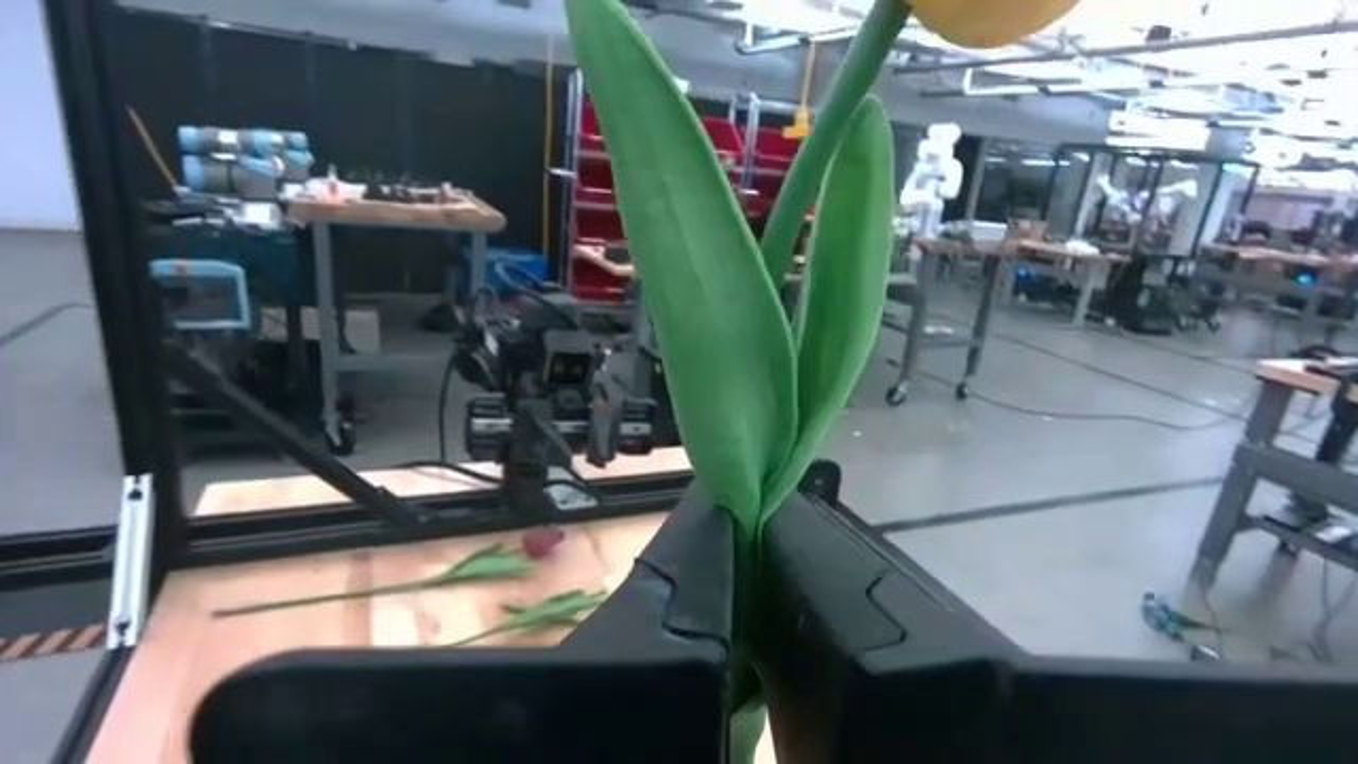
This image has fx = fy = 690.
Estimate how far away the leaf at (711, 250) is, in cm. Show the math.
Actual size: about 1.5 cm
Edge pixels: (640, 270), (752, 239)
Size in pixels = sqrt((752 - 640)^2 + (270 - 239)^2) = 116 px
Distance = focal length * actual size / size in pixels = 690 * 1.5 / 116 = 8.9 cm
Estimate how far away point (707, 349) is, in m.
0.092
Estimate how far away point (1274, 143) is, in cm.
512.3
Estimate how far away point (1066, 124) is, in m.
5.207
